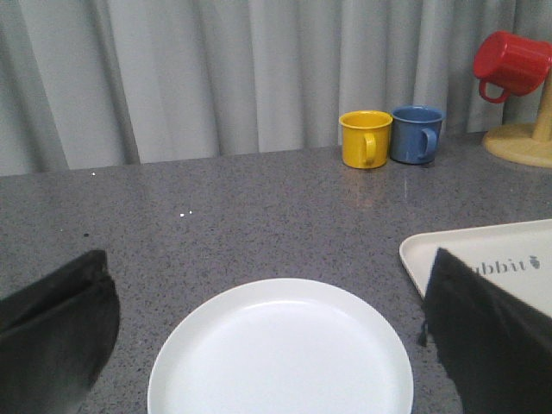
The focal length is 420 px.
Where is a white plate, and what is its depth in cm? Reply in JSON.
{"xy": [274, 345], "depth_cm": 35.2}
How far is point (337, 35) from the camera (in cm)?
65.6
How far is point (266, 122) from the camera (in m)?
0.697
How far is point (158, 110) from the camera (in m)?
0.670
